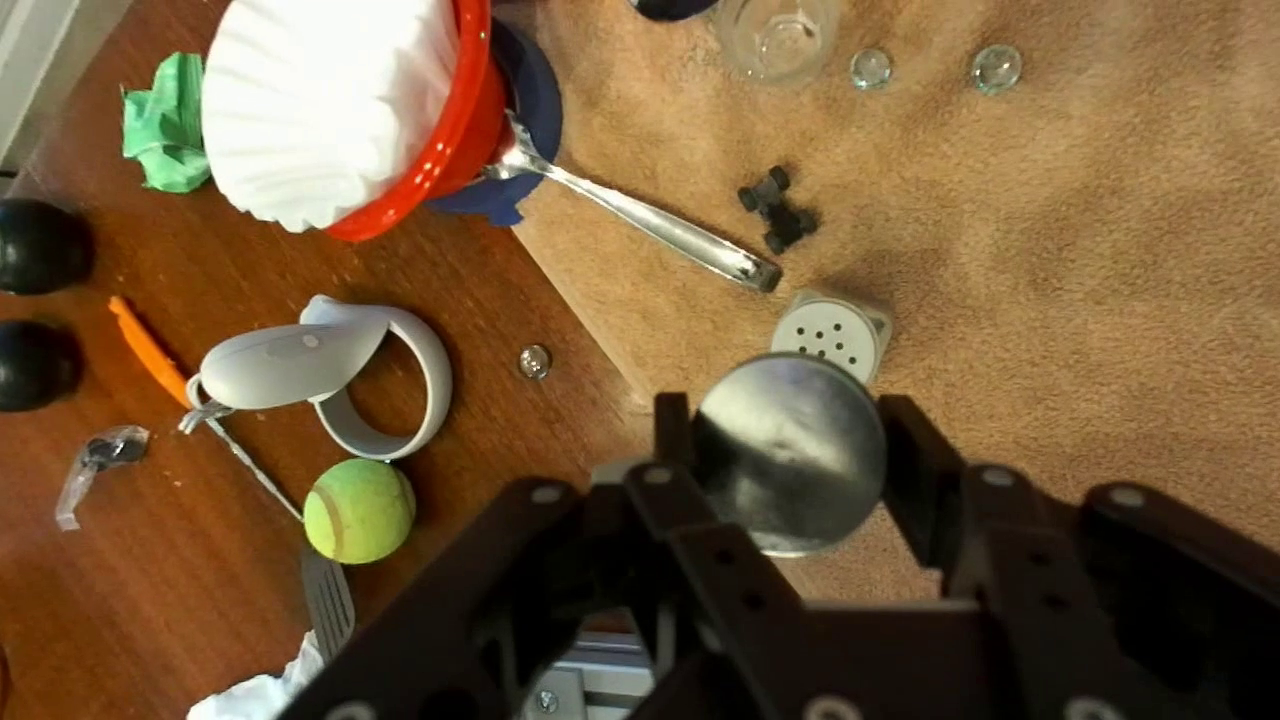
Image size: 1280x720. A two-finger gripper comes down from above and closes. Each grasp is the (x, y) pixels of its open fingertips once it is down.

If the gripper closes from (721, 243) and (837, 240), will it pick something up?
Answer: No

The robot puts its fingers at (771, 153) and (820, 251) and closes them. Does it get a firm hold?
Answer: Yes

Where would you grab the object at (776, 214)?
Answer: [[744, 164], [805, 268]]

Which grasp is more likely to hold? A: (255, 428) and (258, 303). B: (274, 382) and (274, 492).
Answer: A

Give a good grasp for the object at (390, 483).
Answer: [[266, 428], [278, 312]]

